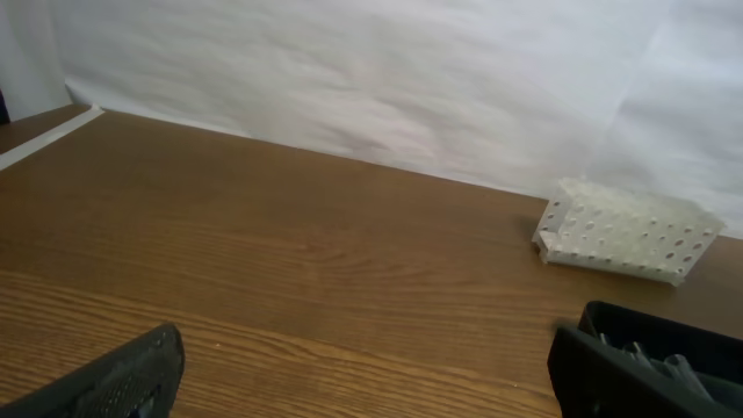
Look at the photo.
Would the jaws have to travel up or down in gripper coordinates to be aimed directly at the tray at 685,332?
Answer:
down
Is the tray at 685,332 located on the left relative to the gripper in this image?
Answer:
No
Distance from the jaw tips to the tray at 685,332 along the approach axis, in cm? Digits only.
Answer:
19.4
